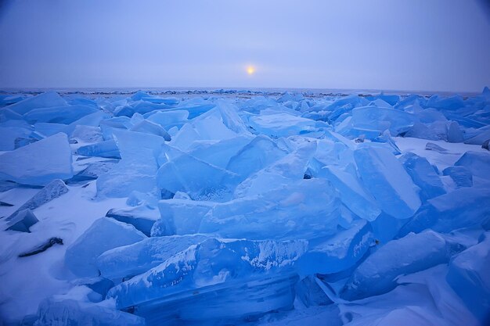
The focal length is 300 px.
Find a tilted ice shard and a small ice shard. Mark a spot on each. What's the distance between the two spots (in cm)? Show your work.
Tilted ice shard: pixel (209, 268), depth: about 144.1 cm
Small ice shard: pixel (395, 263), depth: about 157.5 cm
Offset across the image: about 97.6 cm
Depth offset = 157.5 - 144.1 = 13.4 cm
Straight-line distance = sqrt(offset across the image^2 + depth offset^2) = sqrt(97.6^2 + 13.4^2) = 98.5 cm
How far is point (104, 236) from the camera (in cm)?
185.4
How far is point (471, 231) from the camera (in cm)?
193.3
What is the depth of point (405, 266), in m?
1.56
